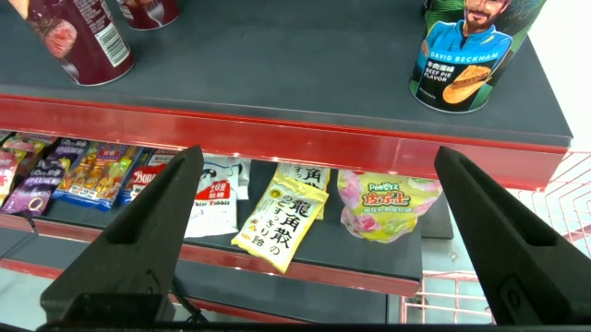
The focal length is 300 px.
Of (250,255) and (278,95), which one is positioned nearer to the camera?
(278,95)

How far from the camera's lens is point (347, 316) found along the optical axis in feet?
3.049

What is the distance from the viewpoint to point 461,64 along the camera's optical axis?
0.214 meters

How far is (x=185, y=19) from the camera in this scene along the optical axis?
372 mm

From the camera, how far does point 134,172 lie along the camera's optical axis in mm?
737

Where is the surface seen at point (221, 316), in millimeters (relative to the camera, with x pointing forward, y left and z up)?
(983, 240, -493)

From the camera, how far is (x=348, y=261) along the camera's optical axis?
63.0 centimetres

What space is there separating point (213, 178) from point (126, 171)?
218 mm

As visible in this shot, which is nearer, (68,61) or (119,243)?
(119,243)

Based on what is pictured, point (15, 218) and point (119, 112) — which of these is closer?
point (119, 112)

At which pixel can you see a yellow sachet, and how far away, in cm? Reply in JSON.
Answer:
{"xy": [281, 221], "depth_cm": 65.4}

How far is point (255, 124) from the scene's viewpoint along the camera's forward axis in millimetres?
260

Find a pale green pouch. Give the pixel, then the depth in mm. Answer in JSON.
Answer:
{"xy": [383, 203], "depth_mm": 544}

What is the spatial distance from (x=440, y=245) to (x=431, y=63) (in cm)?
111.7

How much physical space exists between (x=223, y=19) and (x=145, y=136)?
0.181 metres

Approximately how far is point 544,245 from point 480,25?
167mm

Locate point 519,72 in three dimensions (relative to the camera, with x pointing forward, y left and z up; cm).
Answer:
(27.6, -20.8, 8.7)

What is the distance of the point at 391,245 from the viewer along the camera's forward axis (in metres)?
0.645

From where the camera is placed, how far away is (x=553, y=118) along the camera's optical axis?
0.799 feet
